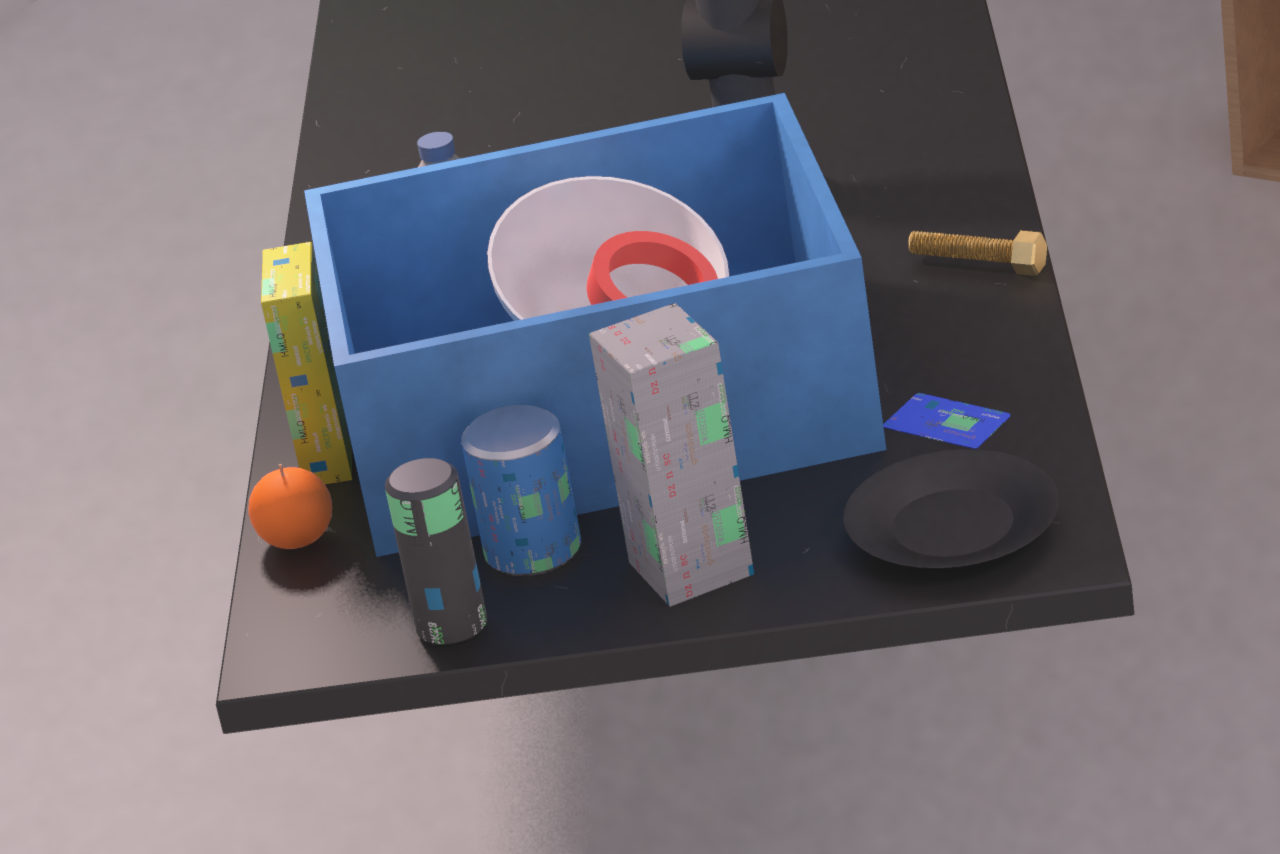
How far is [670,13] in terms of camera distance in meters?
3.456

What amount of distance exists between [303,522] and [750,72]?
23.76 inches

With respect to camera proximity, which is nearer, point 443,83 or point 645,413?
point 645,413

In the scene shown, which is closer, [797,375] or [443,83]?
[797,375]

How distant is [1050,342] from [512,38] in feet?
2.804

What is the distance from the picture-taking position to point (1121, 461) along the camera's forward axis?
391.1 centimetres

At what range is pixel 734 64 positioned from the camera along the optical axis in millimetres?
2988

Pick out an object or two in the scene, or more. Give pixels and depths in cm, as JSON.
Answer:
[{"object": "bolt", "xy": [988, 249], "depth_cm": 291.2}, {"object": "can", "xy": [436, 551], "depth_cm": 251.7}]

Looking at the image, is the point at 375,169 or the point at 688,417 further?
the point at 375,169

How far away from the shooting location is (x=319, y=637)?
2.598 m

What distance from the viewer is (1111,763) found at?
3448 millimetres

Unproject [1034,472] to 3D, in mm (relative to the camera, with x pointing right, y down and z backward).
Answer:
(294, 34, -2617)

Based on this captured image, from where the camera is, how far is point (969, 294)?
2.893m

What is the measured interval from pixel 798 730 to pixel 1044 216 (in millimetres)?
1085

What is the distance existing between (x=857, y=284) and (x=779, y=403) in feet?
0.370

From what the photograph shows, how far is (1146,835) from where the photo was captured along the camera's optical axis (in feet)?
10.973

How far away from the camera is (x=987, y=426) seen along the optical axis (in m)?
2.712

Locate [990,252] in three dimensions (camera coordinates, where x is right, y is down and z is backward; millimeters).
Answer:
(291, -145, -2912)
